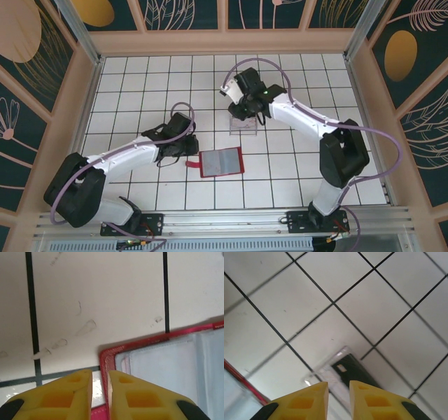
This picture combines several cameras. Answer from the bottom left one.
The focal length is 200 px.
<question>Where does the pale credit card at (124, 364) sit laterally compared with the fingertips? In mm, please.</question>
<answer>Just about 18 millimeters right.</answer>
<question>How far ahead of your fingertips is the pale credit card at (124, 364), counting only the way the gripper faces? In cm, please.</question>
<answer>Something like 4.3 centimeters.</answer>
